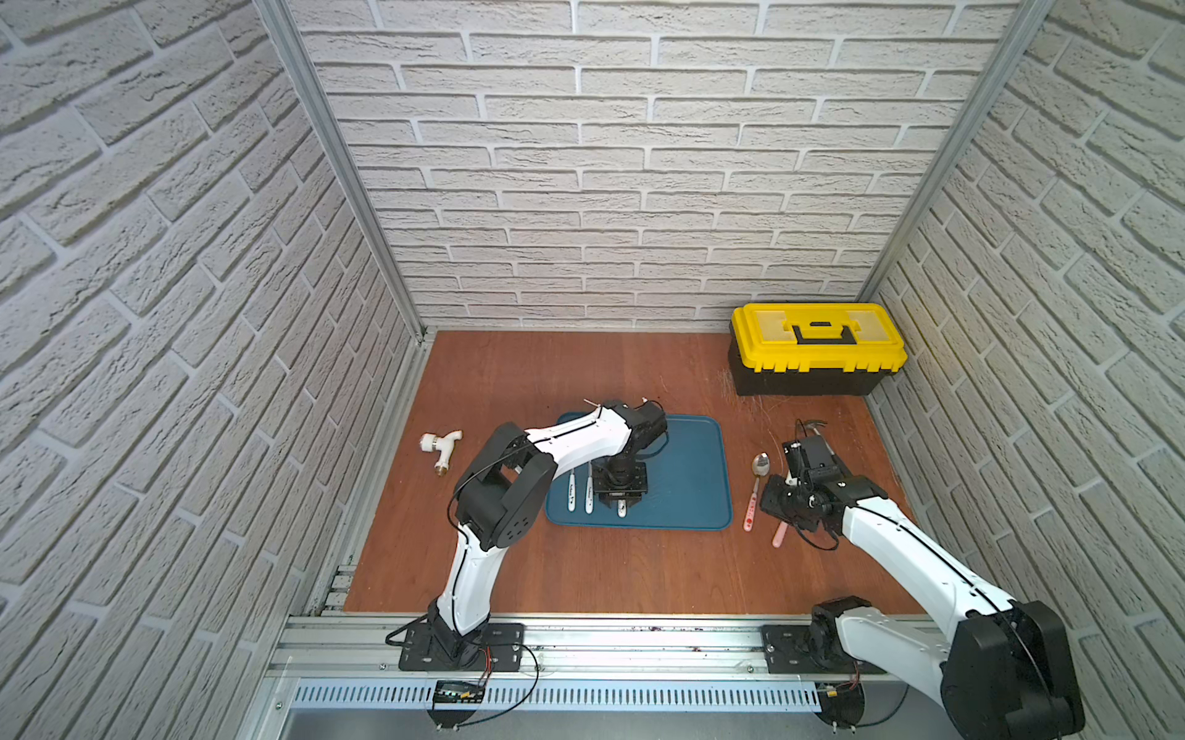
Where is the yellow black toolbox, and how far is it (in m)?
(778, 348), 0.972 m
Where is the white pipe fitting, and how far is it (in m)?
(429, 441), 0.973 m
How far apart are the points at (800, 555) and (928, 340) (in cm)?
52.7
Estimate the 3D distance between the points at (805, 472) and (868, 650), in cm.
23.9
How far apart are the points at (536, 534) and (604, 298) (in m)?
0.615
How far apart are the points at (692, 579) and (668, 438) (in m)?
0.270
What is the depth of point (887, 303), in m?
1.092
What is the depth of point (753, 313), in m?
1.031
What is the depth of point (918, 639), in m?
0.536
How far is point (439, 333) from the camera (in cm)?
124.1
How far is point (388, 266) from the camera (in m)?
1.073
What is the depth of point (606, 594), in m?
0.815
